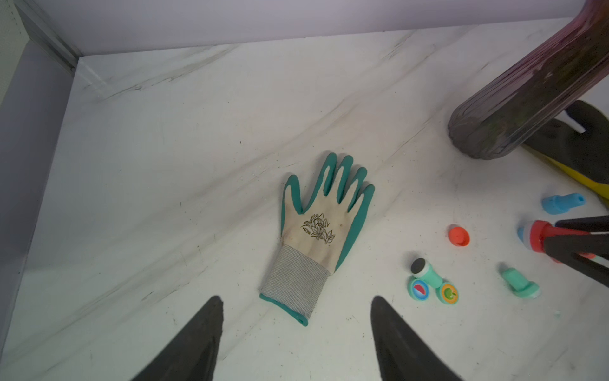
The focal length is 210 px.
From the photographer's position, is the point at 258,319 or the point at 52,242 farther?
the point at 52,242

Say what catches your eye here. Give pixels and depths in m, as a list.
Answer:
- ribbed smoky vase [527,92]: 0.264 m

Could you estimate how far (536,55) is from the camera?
251mm

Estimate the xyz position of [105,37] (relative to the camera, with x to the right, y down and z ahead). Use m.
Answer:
(-0.378, -0.274, 0.415)

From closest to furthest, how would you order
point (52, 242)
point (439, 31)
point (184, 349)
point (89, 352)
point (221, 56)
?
1. point (184, 349)
2. point (89, 352)
3. point (52, 242)
4. point (221, 56)
5. point (439, 31)

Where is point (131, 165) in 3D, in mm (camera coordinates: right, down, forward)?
(-267, -33, 340)

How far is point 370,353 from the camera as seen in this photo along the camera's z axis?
0.265 m

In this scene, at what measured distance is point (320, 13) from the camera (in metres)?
0.431

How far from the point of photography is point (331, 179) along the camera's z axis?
325mm

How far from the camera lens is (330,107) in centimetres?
38.9

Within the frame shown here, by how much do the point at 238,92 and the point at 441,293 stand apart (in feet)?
1.429

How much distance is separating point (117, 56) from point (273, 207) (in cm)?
42.1

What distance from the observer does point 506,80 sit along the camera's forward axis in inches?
11.13

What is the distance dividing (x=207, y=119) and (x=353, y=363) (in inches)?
15.79

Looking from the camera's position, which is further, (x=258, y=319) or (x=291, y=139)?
(x=291, y=139)

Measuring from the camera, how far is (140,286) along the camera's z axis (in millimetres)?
283

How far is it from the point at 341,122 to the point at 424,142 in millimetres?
147

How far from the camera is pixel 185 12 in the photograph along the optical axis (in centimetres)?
39.7
